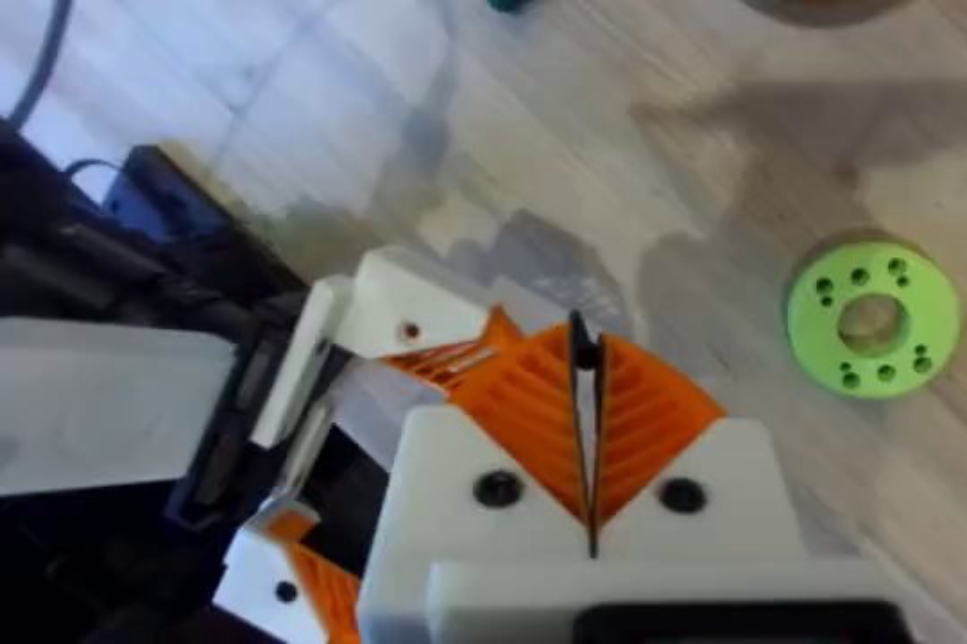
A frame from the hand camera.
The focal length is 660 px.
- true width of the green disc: 8.9 centimeters.
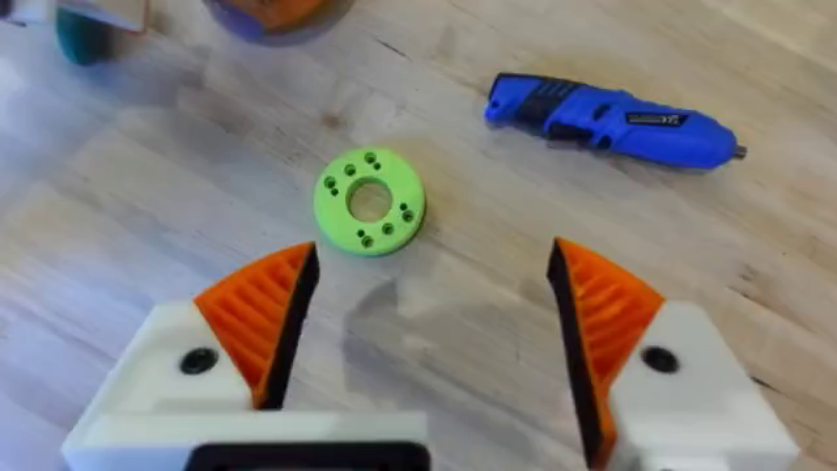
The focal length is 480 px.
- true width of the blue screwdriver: 4.7 centimeters.
